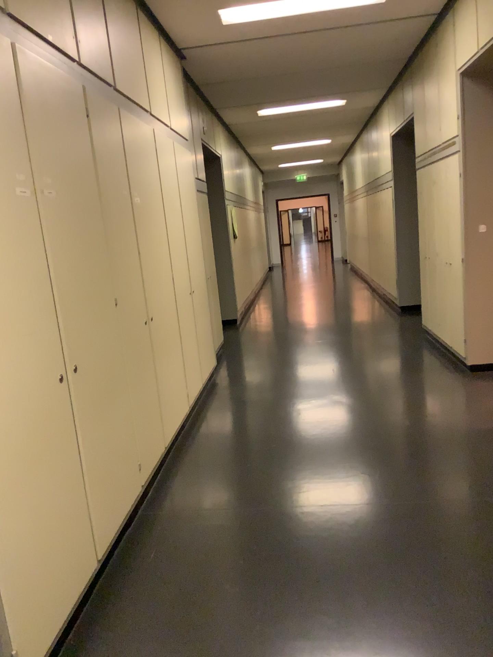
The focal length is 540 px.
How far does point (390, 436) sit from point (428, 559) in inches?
50.8

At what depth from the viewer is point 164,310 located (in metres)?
3.55

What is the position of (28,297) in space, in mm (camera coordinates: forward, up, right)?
(1825, 79, -729)

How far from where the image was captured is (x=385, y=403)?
4.09 metres

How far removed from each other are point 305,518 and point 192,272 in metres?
2.56

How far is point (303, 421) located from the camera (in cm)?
391

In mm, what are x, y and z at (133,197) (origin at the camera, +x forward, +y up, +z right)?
(3129, 712, -644)

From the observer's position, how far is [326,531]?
8.24 feet

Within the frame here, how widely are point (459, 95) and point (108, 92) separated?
2.79 meters

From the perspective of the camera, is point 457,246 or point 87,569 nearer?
point 87,569

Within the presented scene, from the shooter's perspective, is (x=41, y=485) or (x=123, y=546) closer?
(x=41, y=485)

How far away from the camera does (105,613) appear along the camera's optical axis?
6.93 ft

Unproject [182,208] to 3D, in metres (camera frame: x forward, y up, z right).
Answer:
(4.47, 0.93, -0.52)

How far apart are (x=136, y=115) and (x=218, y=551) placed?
2534mm

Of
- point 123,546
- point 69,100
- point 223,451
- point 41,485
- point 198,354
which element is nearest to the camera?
point 41,485

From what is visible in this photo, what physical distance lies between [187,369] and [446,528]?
2.32m

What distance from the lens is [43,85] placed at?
210 centimetres

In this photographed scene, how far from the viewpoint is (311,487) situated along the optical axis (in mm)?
2941

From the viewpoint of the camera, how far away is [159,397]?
3338mm

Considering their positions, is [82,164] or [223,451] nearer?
[82,164]

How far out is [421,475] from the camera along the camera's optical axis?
2.94 m

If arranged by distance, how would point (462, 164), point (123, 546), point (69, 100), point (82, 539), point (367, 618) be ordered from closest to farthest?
point (367, 618)
point (82, 539)
point (69, 100)
point (123, 546)
point (462, 164)

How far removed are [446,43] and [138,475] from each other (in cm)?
408
